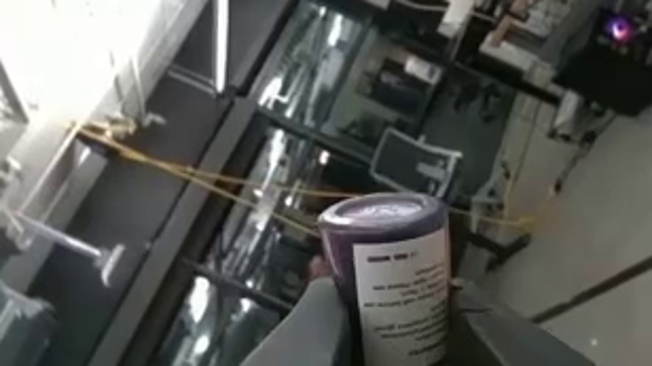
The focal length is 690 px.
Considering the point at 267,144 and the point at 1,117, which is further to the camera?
the point at 267,144

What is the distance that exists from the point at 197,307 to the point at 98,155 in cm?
115.5

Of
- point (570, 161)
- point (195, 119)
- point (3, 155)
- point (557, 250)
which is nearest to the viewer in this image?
point (3, 155)

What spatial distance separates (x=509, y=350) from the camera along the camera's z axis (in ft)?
0.264

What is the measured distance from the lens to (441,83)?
5060 millimetres

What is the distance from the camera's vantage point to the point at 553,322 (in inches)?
140.33

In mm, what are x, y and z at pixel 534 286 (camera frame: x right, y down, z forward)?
(1252, 623, 4089)

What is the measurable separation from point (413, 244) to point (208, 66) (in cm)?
487.0

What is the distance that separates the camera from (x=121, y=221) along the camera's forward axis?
4.367m

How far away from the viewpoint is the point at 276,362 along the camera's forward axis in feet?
0.250

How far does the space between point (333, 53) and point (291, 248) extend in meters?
1.416

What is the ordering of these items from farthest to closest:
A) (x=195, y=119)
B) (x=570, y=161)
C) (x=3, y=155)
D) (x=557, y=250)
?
1. (x=195, y=119)
2. (x=570, y=161)
3. (x=557, y=250)
4. (x=3, y=155)

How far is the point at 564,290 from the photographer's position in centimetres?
359.8

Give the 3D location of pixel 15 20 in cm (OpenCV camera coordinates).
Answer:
(-145.9, -76.6, 328.4)

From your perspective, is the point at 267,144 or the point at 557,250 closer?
the point at 557,250

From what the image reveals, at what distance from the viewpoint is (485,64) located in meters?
4.731

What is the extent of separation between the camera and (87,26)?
3.844m

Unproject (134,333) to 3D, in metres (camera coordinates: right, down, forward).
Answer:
(-1.159, 0.912, 4.178)

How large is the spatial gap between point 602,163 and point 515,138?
62.18 inches

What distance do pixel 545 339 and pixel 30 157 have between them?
3908mm

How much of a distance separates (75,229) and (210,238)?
84.4 cm

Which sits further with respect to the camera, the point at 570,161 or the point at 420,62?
the point at 420,62

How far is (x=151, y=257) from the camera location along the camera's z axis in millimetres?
4334
